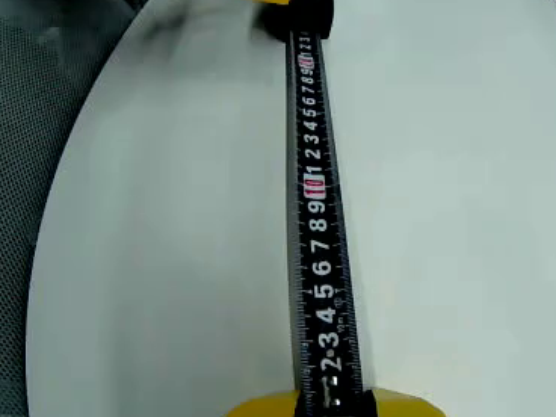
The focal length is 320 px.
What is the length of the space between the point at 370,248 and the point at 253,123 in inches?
4.00

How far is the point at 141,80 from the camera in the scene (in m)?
0.234

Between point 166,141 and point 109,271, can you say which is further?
point 166,141

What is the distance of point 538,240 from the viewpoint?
0.426ft

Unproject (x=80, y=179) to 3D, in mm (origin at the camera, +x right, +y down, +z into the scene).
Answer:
(-140, -24, 196)

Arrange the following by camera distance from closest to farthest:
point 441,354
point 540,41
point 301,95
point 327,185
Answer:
point 441,354 → point 327,185 → point 301,95 → point 540,41

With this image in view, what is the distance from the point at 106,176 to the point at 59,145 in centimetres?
10.4

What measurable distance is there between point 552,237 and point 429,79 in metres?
0.130

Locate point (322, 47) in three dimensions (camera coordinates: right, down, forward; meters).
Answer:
(0.027, -0.113, 0.202)

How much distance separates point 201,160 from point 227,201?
3.4 centimetres

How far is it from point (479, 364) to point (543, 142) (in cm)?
15.3

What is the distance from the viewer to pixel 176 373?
13.0cm

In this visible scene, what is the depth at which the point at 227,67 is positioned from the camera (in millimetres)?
220

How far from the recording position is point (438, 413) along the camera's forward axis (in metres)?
0.071

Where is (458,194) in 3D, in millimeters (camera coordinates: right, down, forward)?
(94, -9, 149)

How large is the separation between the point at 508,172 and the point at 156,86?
0.249 metres

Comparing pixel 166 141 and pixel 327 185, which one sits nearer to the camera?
pixel 327 185

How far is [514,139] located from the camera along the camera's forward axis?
0.525 feet

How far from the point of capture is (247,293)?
14.3 centimetres

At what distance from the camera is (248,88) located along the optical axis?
8.03 inches

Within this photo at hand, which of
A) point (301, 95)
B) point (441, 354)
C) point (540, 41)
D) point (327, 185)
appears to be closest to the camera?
point (441, 354)

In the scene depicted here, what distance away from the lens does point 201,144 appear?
0.615ft

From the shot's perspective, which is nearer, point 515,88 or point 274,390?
point 274,390
